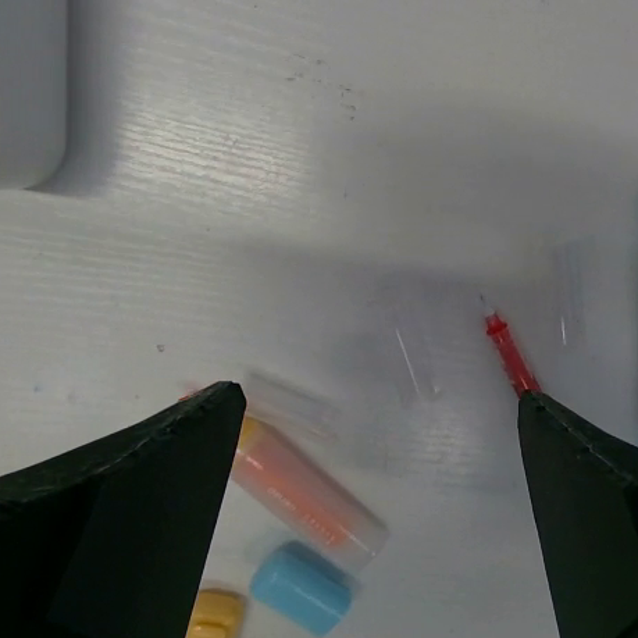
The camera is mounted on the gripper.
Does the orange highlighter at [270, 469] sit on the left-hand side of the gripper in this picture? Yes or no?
Yes
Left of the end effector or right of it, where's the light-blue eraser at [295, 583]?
left
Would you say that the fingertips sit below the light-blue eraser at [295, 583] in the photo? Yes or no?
No
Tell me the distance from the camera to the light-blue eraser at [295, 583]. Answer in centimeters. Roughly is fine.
23
